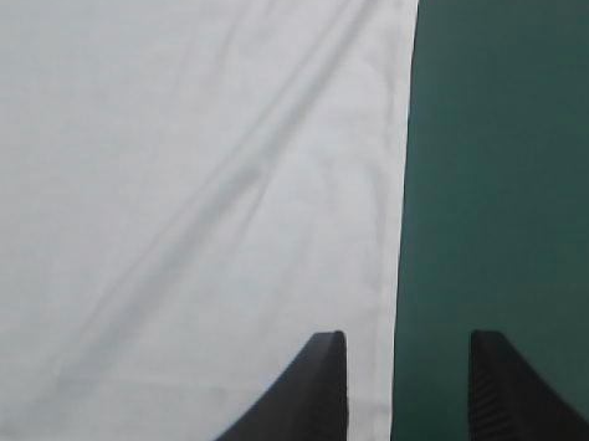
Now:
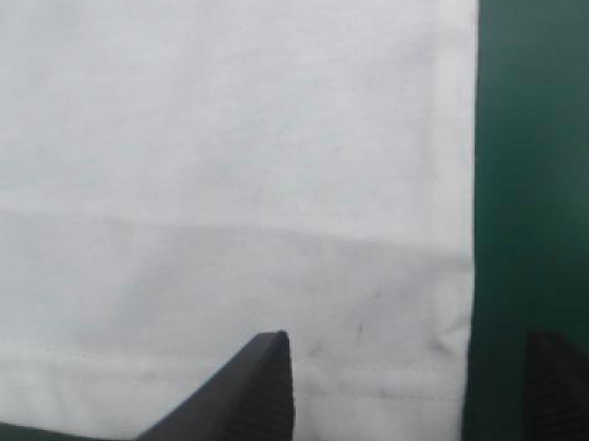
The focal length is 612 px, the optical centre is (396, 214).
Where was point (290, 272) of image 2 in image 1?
hidden
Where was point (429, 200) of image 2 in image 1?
[377, 384]
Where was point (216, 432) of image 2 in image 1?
on the gripper
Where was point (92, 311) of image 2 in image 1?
out of view
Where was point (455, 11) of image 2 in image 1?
[390, 301]
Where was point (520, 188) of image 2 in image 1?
[418, 379]
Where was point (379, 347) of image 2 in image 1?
out of view
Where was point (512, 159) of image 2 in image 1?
[414, 366]
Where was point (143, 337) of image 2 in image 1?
out of view
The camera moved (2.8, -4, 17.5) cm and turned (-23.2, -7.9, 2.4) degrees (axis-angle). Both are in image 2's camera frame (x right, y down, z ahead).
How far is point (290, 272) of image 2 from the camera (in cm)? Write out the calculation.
Same point in image 1: hidden, so can't triangulate
Depth by eye ≈ 14.7 cm
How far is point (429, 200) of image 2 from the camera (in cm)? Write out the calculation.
Same point in image 1: (377, 384)
Lens distortion: small
Corrected for the turn = (377, 384) rotated by (23.2, 7.9, -2.4) degrees = (464, 130)
Shift in y = 130 - 200 = -70 px
Pixels from centre = 130 - 214 = -84 px
Depth = (focal length * move down - pixels from centre * move ahead) / shift = (612 * (-4) - (-84) * 17.5) / (-70) = (-2448 - (-1470)) / (-70) = -978 / (-70) = 14.0 cm
